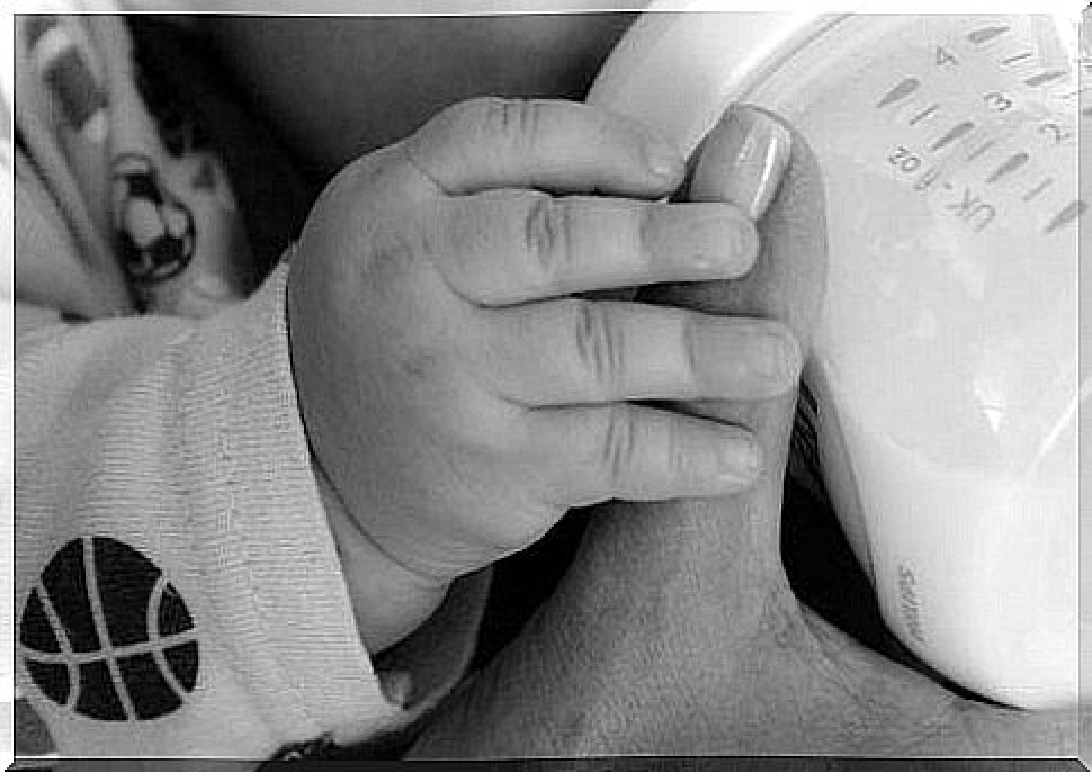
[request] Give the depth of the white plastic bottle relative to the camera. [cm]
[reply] about 30.4 centimeters
